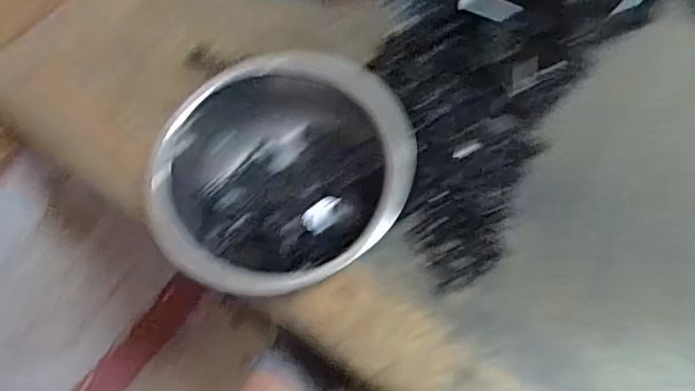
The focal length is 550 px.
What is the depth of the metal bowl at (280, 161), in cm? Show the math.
Edge pixels: (147, 175), (415, 175)
Actual size ≈ 19.5 cm
Apparent size = 415 − 147 = 268 px
Distance = focal length × actual size ÷ apparent size = 550 × 19.5 ÷ 268 = 40.0 cm
